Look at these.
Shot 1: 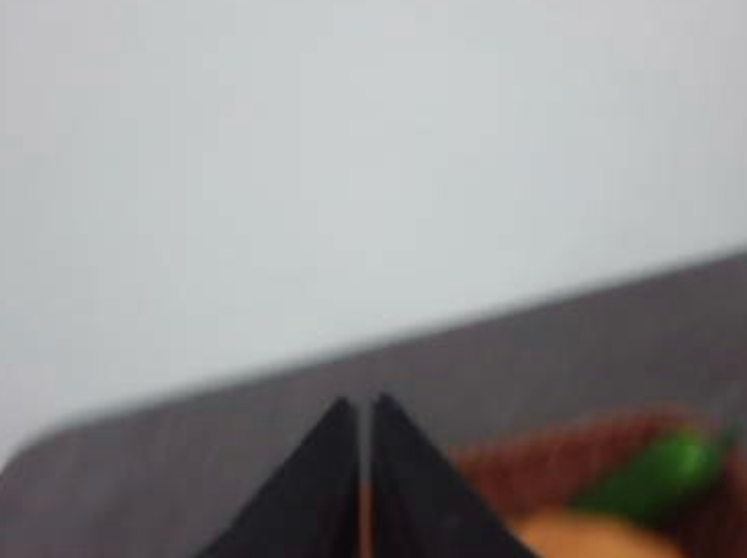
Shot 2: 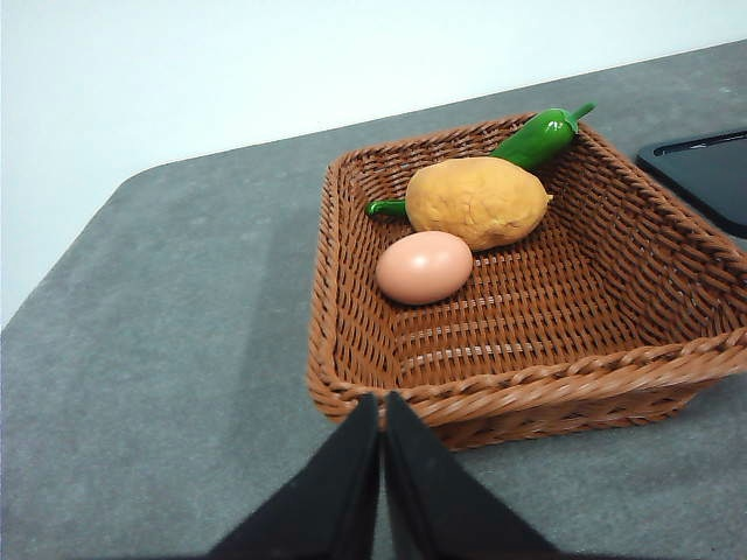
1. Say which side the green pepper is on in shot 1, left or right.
right
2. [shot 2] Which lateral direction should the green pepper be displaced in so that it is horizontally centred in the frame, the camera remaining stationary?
left
